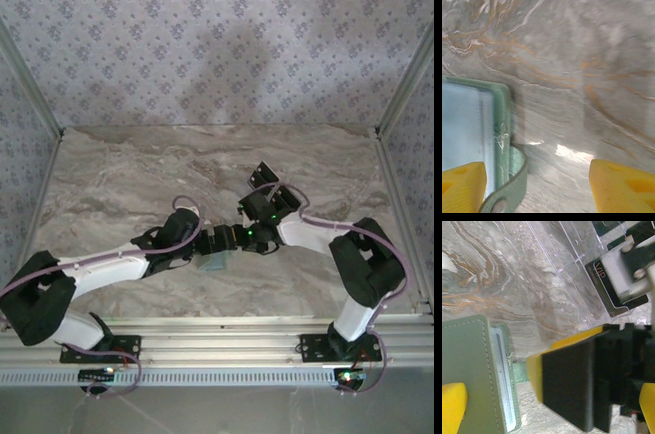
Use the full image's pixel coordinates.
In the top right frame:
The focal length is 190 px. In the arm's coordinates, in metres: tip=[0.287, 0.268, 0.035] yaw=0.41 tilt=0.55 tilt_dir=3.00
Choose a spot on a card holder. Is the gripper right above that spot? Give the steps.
Card holder: at (450, 128)
Spot straight below the gripper: (553, 152)
Error right in the picture ≈ -0.078 m
Error up in the picture ≈ 0.008 m
Picture right, in the arm's axes = (cos(yaw), sin(yaw)) = (cos(0.41), sin(0.41)) = (0.917, 0.399)
Picture up, in the arm's axes = (-sin(yaw), cos(yaw)) = (-0.399, 0.917)
Move = error right × picture right + error up × picture up = -0.078 × (0.917, 0.399) + 0.008 × (-0.399, 0.917) = (-0.075, -0.024) m
Goal = tip + move = (0.287, 0.268) + (-0.075, -0.024) = (0.212, 0.244) m
Distance to move = √((-0.075)² + (-0.024)²) = 0.079 m
Lined up (within 0.02 m)? 0.079 ≥ 0.02, so no
